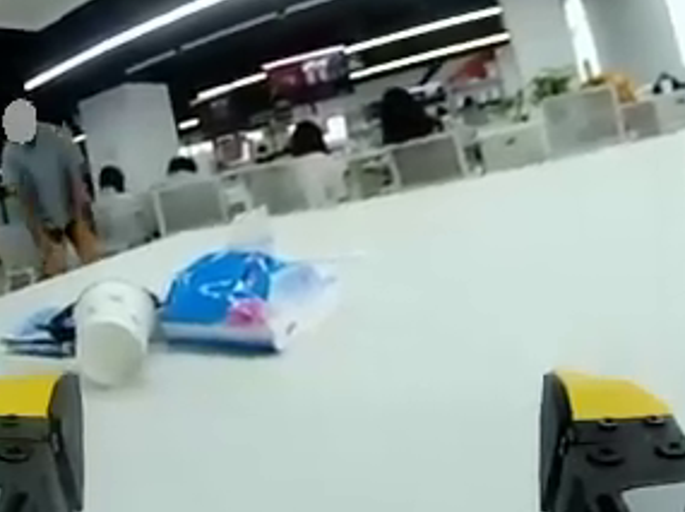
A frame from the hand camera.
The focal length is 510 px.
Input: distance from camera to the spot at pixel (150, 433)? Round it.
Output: 0.29 m
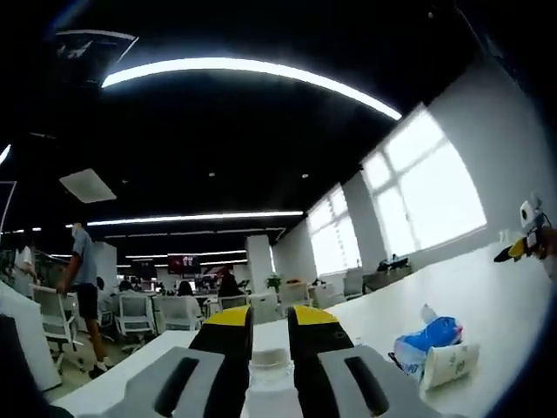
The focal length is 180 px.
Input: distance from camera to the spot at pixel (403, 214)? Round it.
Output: 2.42 m
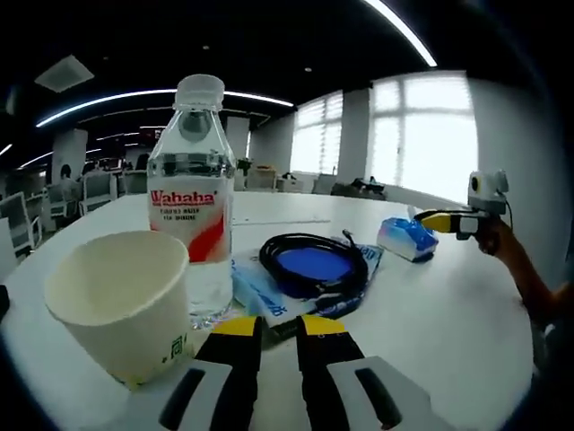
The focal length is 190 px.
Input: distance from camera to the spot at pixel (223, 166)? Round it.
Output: 0.11 m
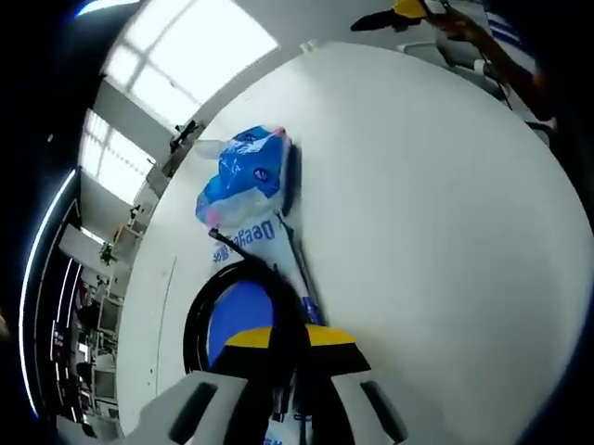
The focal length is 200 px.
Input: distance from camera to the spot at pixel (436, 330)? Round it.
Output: 0.08 m
